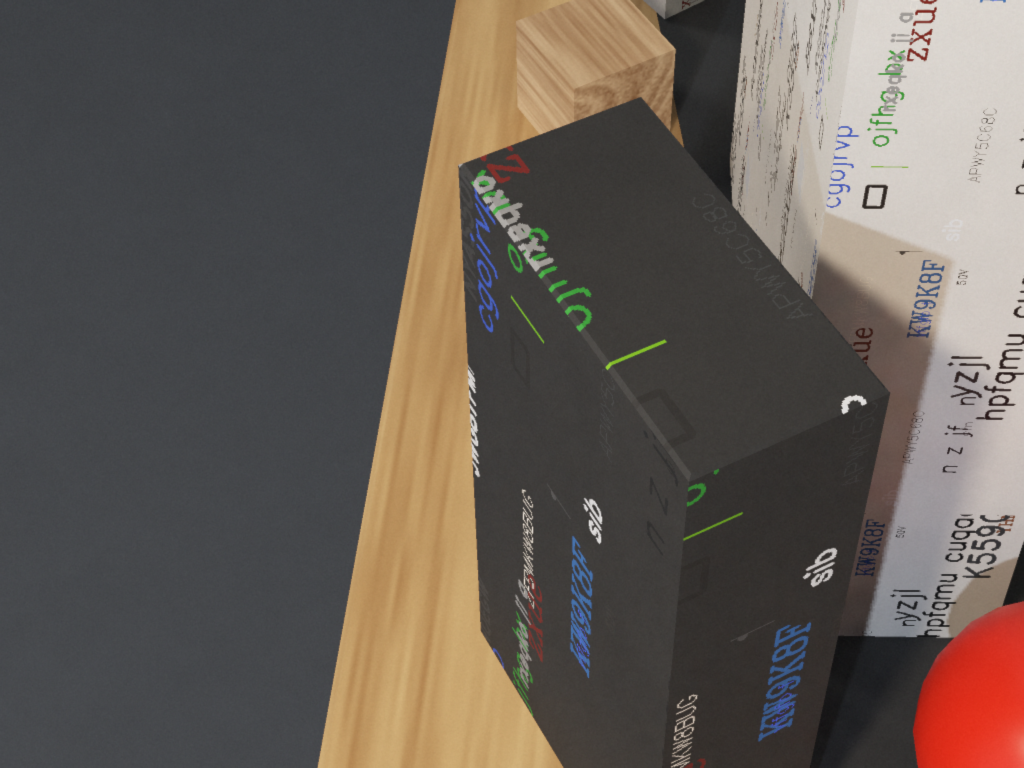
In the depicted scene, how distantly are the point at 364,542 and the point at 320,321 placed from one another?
1249 millimetres

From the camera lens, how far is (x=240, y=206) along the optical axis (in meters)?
1.821

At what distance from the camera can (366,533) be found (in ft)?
1.613

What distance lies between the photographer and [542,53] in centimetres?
55.7

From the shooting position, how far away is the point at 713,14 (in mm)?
617

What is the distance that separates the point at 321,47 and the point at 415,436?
1.502 metres

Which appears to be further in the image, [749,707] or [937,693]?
[937,693]

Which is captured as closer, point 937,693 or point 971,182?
point 971,182

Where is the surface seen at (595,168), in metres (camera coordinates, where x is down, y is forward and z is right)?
(-0.039, 0.349, 0.015)

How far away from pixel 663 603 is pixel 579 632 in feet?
0.189

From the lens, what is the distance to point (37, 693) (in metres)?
1.491

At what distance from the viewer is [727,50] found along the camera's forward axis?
606mm

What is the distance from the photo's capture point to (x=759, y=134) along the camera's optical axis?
1.590ft

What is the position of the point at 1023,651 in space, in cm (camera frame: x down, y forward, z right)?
(5.5, 40.4, 10.6)

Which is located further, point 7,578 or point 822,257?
point 7,578

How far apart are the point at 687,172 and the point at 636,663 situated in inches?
3.64

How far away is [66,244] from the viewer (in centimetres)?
179.2

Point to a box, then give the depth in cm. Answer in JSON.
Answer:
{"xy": [655, 454], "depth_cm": 31.5}
